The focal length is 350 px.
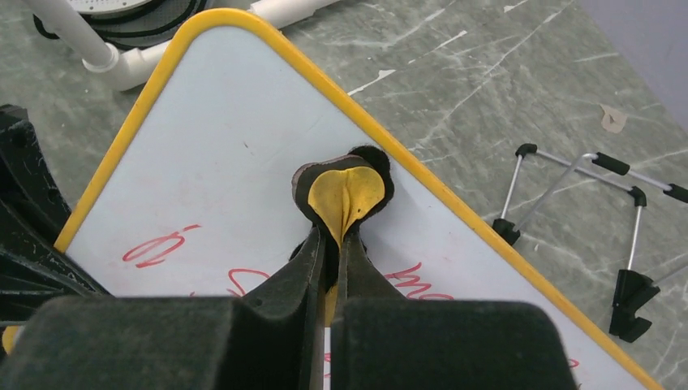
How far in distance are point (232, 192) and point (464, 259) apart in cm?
11.0

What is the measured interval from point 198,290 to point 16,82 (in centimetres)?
38.4

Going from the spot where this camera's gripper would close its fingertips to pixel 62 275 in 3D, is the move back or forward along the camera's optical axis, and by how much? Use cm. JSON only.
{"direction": "forward", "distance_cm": 3.1}

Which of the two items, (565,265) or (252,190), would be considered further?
(565,265)

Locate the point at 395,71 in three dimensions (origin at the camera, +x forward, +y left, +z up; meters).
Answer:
(0.419, -0.054, 0.146)

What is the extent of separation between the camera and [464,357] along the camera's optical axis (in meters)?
0.030

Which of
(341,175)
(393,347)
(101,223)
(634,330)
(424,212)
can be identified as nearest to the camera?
(393,347)

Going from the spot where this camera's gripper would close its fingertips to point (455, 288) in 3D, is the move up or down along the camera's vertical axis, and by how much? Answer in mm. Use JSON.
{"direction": "down", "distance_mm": 26}

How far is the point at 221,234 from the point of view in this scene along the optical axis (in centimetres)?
17.1

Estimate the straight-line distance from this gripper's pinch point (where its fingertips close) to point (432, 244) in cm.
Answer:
4.4

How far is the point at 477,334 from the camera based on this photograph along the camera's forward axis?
0.102 ft

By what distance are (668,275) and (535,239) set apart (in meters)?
0.155

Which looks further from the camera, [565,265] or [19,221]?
[565,265]

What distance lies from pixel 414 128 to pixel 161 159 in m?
0.302

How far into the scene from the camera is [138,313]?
3.2 cm

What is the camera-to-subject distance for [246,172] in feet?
0.506

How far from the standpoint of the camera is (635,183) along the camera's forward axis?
412mm

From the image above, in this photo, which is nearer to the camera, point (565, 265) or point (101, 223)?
point (101, 223)

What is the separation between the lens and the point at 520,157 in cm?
40.0

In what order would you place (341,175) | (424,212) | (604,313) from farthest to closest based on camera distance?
(604,313) > (424,212) > (341,175)

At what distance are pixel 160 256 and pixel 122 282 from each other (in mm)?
31

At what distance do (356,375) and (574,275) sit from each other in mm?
435

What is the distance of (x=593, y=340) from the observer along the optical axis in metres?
0.167

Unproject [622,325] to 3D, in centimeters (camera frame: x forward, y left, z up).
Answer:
(35.7, -27.9, -13.5)

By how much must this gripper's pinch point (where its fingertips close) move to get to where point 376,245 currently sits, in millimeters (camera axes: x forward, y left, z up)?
(11, -17, -5)

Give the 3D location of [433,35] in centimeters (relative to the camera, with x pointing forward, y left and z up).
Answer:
(43.5, -10.3, 19.6)

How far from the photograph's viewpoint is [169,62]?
0.439 ft
